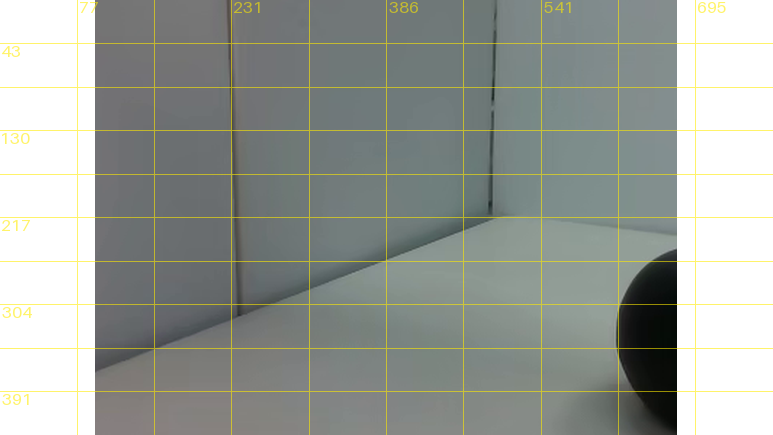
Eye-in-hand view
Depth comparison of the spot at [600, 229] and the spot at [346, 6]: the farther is the spot at [600, 229].
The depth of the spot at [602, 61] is eighty-nine centimetres.
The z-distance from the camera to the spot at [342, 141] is seventy-three centimetres.
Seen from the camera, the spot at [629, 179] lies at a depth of ninety centimetres.
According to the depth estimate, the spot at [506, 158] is ninety-seven centimetres from the camera.
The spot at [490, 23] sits ninety-three centimetres from the camera.
